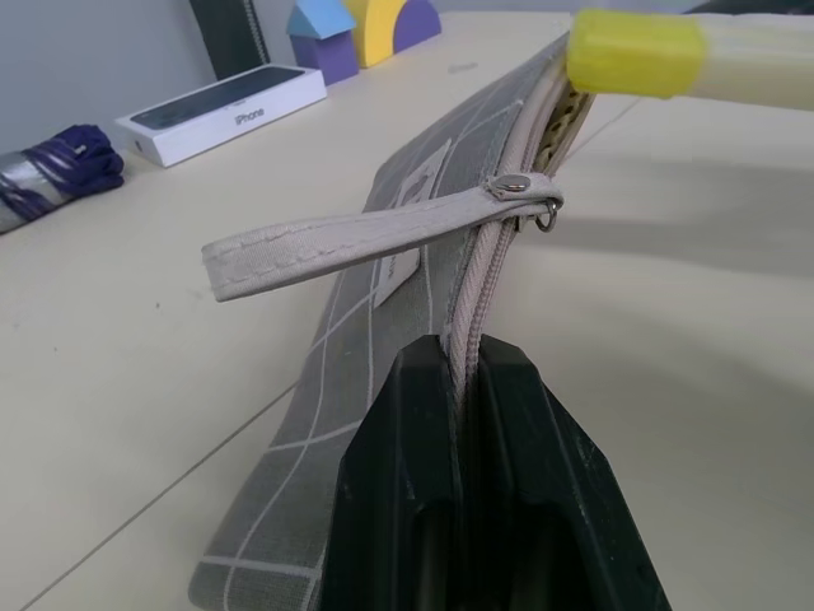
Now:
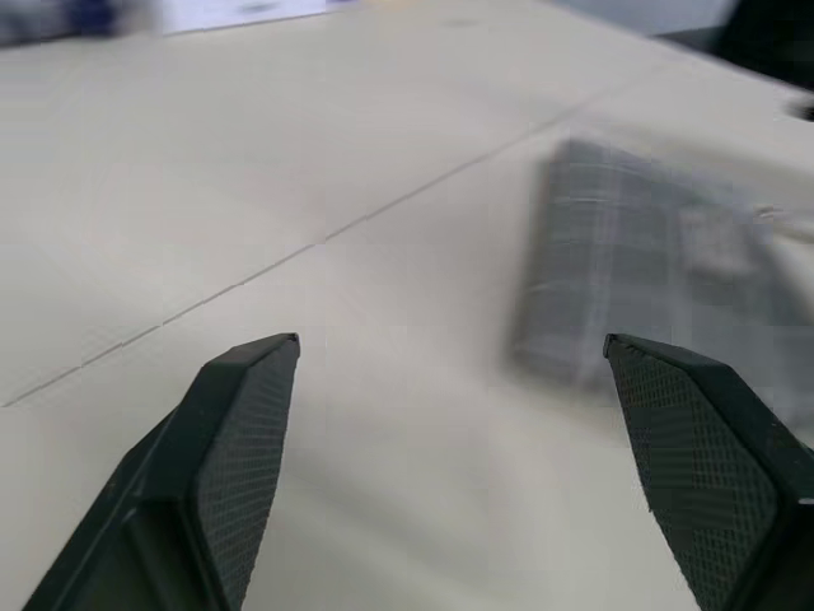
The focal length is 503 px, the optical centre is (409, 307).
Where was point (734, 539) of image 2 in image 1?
on the gripper
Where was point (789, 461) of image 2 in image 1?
on the gripper
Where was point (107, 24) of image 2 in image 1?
[111, 174]
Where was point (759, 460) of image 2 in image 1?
on the gripper
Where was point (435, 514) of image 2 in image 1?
out of view
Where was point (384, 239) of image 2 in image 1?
hidden
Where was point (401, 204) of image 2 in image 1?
hidden
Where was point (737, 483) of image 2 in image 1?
on the gripper
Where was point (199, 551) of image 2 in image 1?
on the gripper
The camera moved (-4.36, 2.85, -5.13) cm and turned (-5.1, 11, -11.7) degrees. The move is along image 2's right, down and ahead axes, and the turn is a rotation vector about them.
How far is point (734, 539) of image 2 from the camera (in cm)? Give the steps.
In image 1: it moves with the camera, so can't triangulate
Depth ≈ 6.3 cm
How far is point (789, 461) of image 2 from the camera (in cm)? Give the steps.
In image 1: it moves with the camera, so can't triangulate
Depth ≈ 5.9 cm
